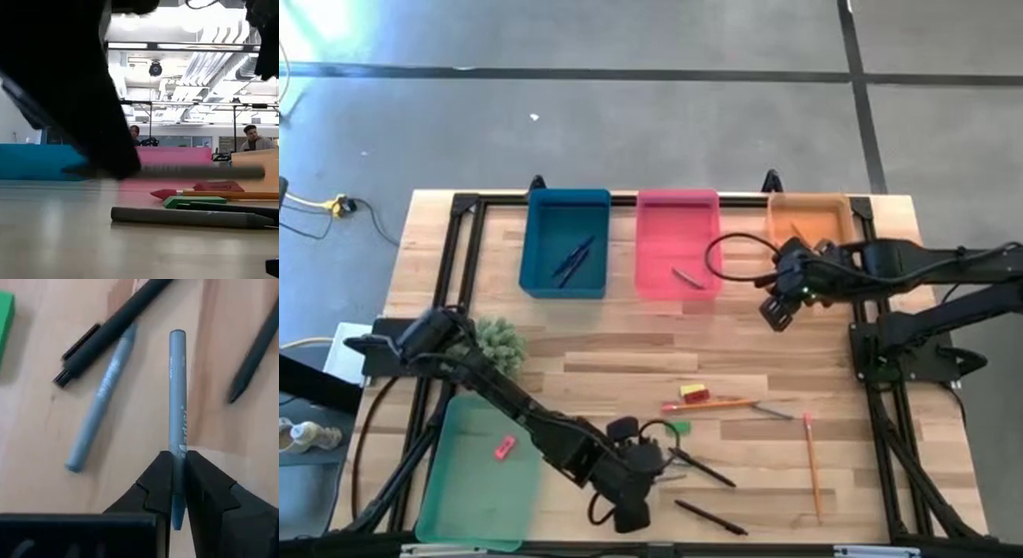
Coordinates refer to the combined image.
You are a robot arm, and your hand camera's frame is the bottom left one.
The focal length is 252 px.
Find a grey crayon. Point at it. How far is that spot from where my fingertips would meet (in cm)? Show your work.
Where the fingertips would meet: at (180, 464), depth ~ 11.0 cm
Grey crayon: at (177, 395), depth ~ 10.6 cm
Ahead = object depth - fingertip depth = 10.6 - 11.0 = -0.4 cm
Right of the fingertips ~ -0.2 cm
Down from the fingertips ~ -3.0 cm
Straight-line distance = sqrt(ahead**2 + right**2 + down**2) = sqrt((-0.4)**2 + (-0.2)**2 + (-3.0)**2) = 3.0 cm
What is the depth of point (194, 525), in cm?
8.2
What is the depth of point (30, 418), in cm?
12.7
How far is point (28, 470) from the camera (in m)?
0.12
